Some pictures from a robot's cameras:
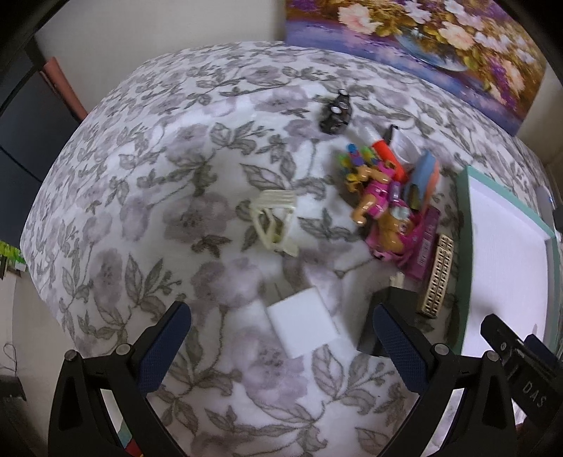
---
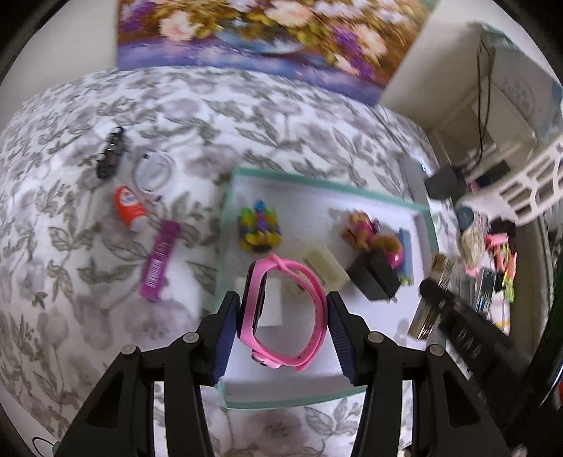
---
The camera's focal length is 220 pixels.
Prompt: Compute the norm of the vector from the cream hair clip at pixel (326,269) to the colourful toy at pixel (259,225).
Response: 7.5 centimeters

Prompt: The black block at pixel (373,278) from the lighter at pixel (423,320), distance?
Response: 6.9 centimeters

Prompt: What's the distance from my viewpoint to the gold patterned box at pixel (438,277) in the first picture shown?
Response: 15.3 centimeters

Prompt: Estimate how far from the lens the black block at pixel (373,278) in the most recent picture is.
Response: 20.0 centimeters

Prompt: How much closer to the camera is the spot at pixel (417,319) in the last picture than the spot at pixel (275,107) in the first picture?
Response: 10.0 centimeters

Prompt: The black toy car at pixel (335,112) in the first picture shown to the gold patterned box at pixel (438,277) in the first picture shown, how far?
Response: 19.5 centimeters

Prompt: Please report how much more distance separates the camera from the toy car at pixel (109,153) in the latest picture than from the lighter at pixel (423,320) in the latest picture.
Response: 3.4 centimeters

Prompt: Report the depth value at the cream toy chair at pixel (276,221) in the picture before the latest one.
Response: 19.5 centimeters

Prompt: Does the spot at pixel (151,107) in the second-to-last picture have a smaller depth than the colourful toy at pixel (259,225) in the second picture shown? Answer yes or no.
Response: No

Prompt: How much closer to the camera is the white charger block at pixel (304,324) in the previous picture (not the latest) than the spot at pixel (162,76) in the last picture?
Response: 13.0 centimeters

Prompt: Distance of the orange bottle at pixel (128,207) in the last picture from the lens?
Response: 17.7 centimeters

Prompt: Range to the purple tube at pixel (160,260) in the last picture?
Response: 18.2 centimeters

